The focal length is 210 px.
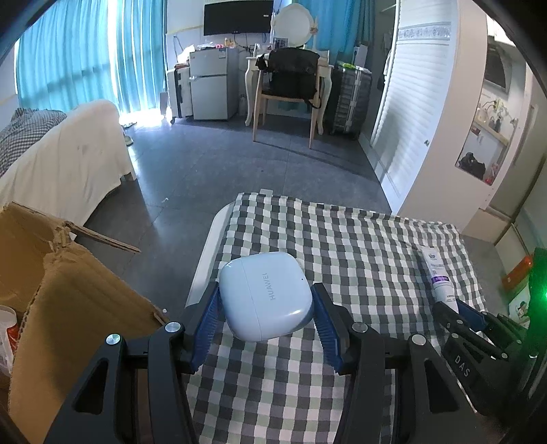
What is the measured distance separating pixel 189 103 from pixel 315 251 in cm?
228.3

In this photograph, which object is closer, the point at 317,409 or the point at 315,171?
the point at 317,409

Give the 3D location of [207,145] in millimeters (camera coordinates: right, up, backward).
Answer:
(-455, 704, -1532)

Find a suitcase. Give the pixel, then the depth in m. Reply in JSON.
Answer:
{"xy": [352, 99], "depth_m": 1.493}

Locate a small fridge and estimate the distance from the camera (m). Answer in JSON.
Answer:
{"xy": [212, 85], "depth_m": 1.644}

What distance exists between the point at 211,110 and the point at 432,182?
6.635 feet

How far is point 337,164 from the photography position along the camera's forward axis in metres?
1.411

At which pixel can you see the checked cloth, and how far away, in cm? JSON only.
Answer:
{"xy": [349, 239], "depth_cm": 23.2}

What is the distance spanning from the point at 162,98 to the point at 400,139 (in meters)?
2.639

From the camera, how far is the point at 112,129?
0.837 m

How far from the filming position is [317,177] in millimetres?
1273

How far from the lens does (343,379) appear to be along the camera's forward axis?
0.132 meters

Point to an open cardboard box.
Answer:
(68, 290)

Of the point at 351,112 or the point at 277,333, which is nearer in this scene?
the point at 277,333

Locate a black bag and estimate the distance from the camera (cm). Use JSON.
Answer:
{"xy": [291, 79], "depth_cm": 111.5}

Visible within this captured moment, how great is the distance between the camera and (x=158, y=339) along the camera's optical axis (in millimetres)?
64

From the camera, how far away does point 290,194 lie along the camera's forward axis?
44.95 inches

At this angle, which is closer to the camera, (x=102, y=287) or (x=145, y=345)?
(x=145, y=345)

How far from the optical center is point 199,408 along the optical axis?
111mm

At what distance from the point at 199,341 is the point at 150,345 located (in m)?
0.019

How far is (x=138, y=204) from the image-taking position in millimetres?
1060

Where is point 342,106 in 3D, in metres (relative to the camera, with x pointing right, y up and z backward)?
(0.701, 1.168, -1.573)

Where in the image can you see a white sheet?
[68, 161]
